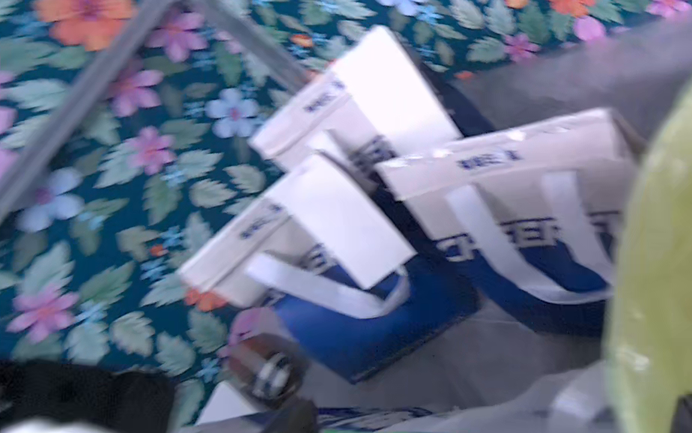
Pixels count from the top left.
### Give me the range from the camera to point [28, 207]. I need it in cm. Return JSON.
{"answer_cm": 85.4}

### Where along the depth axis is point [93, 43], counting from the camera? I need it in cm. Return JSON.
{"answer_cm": 87.9}

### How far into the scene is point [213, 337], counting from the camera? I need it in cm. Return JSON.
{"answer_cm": 100.4}

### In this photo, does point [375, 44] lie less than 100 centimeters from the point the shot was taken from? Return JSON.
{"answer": true}

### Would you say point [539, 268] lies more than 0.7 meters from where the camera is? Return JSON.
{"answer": false}

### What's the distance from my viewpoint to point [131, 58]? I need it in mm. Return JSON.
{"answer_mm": 917}

